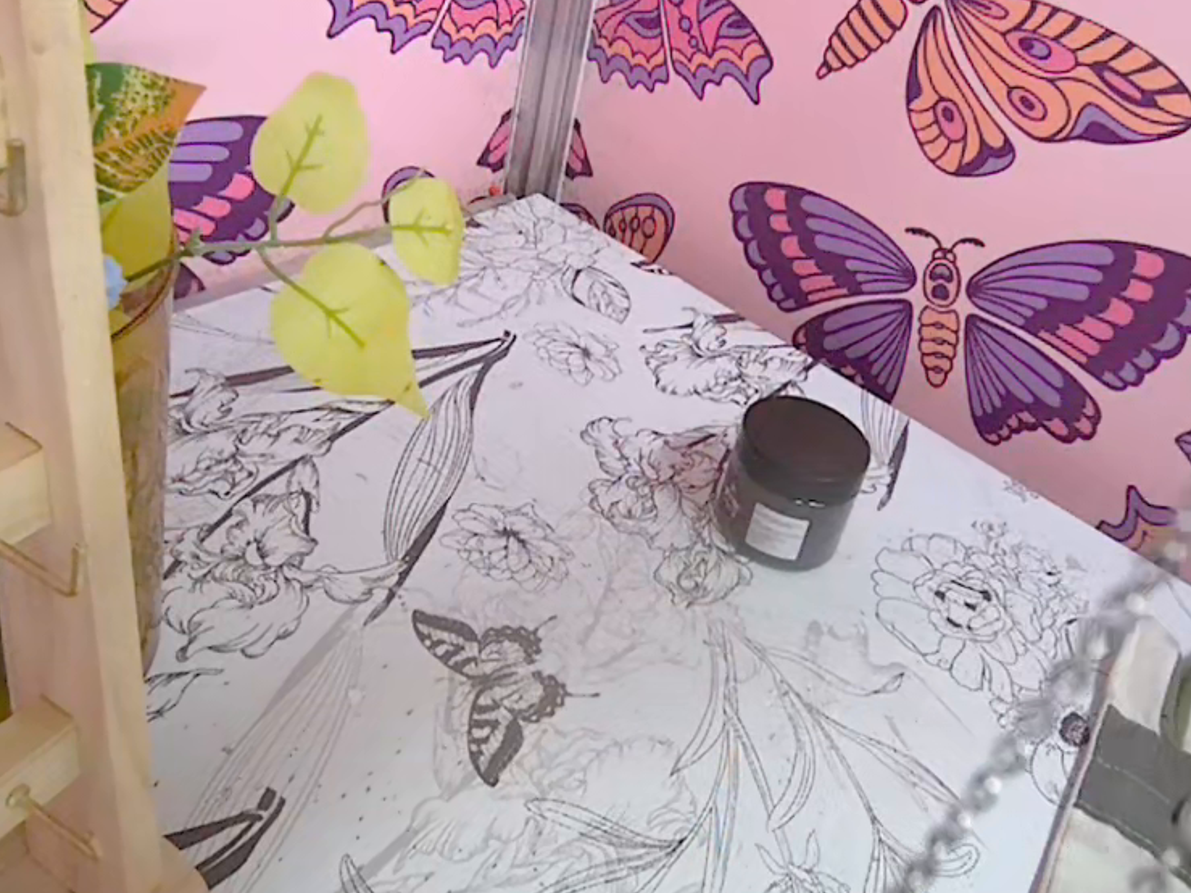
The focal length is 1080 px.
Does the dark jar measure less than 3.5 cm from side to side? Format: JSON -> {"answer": false}
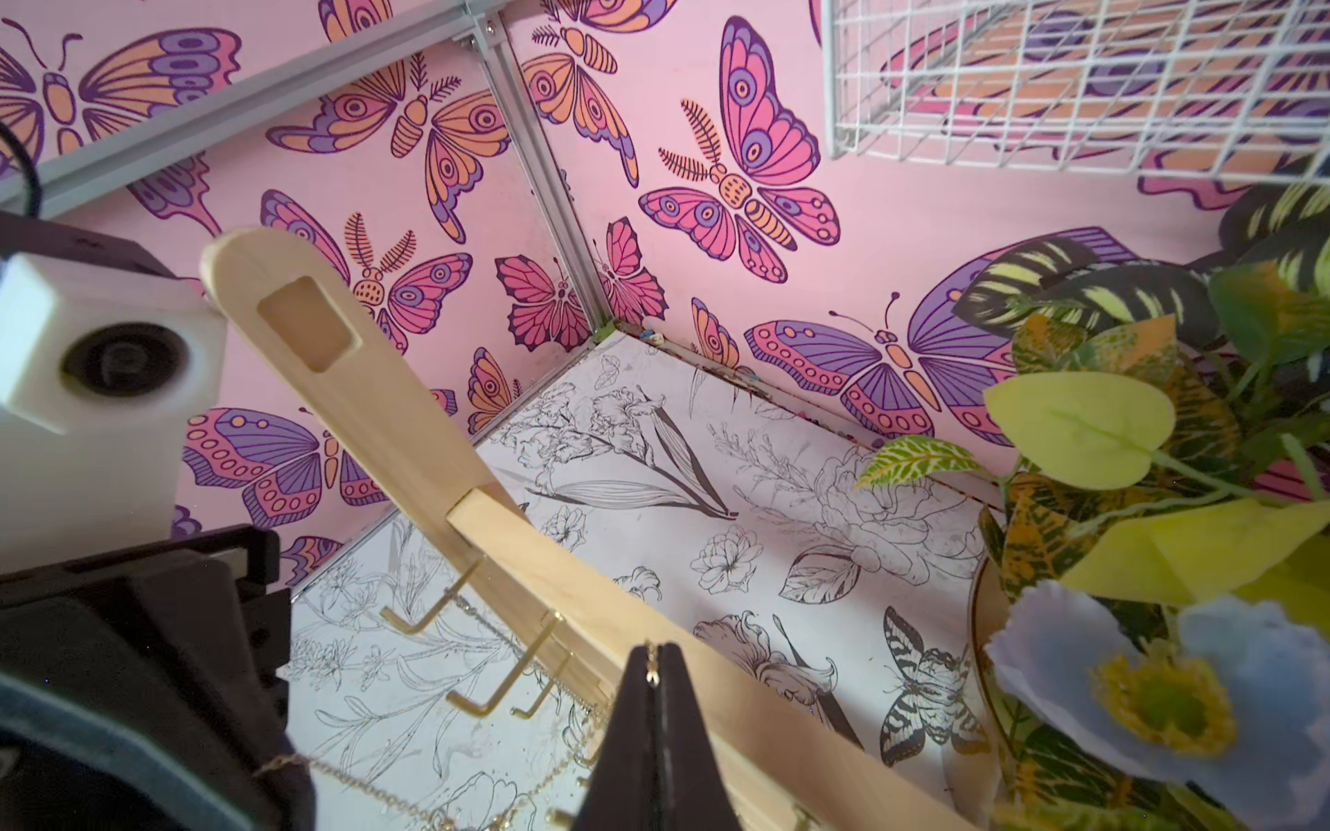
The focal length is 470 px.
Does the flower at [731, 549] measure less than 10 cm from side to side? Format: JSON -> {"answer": true}
